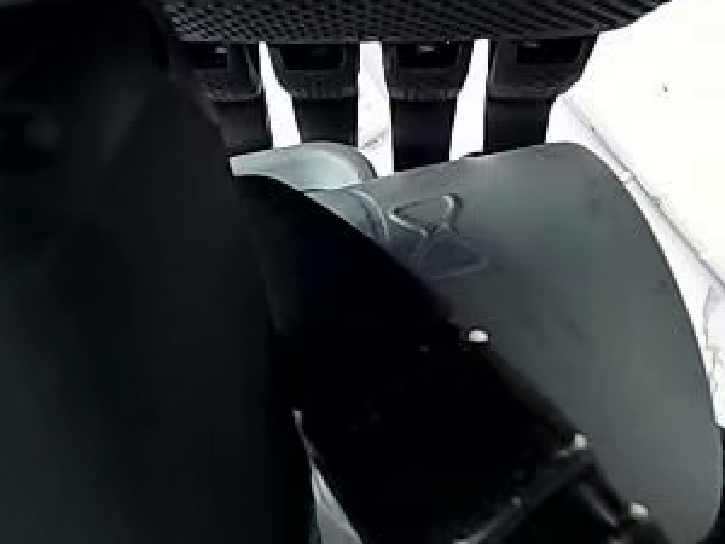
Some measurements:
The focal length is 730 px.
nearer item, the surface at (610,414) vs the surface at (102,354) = surface at (102,354)
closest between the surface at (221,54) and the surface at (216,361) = surface at (216,361)
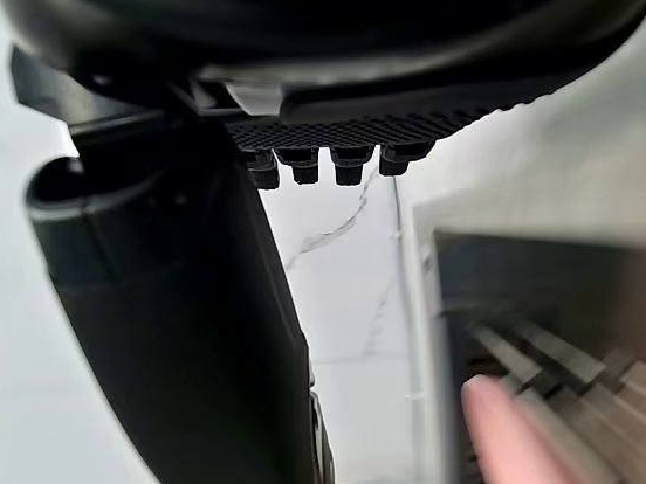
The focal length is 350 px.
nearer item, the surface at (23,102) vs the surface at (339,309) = surface at (23,102)
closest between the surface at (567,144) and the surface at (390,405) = surface at (567,144)
